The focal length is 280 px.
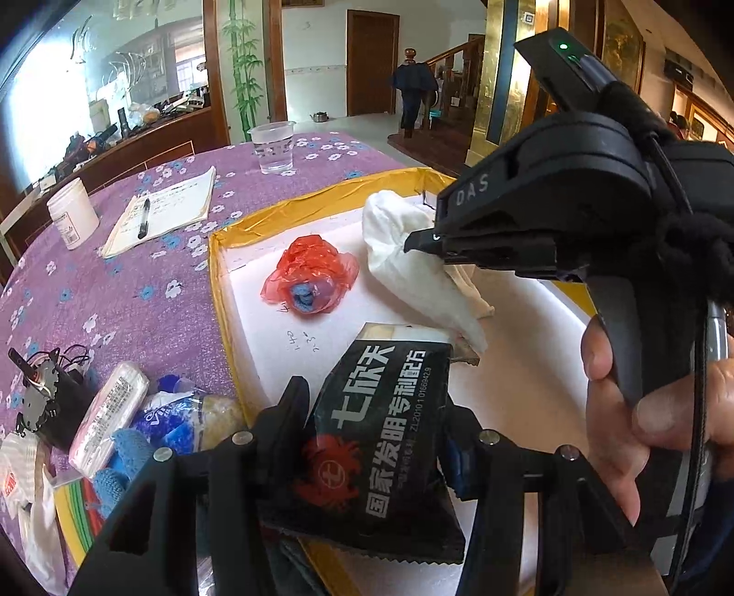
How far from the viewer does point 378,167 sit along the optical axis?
389 millimetres

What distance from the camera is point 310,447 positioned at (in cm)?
8.5

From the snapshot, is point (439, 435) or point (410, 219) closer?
point (439, 435)

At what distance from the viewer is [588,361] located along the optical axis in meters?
0.072

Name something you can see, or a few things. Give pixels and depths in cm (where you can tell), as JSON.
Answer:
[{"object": "black foil packet", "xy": [389, 427], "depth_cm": 8.4}, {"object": "purple flowered cloth", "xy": [137, 298], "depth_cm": 20.8}, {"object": "tissue packet", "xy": [110, 417]}, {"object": "white foam tray", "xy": [284, 344], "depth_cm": 17.9}, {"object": "white jar", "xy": [73, 213]}, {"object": "small motor", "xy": [41, 390]}]

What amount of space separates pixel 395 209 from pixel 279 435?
15.6 cm

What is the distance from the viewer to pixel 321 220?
0.250 meters

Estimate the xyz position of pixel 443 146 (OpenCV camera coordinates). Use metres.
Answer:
(0.770, -1.626, 2.416)

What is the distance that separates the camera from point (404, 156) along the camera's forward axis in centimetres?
257.2

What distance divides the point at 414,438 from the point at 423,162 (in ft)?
9.149

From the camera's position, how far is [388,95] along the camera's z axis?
12.754 ft

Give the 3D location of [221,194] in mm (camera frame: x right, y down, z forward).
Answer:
(-211, -168, 349)

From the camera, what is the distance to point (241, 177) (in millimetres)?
390

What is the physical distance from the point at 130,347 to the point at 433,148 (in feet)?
9.619

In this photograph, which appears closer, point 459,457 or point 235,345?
point 459,457

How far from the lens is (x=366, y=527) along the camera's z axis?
0.217 feet

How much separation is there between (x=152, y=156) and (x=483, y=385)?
1236 mm

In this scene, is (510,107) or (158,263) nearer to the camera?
(158,263)
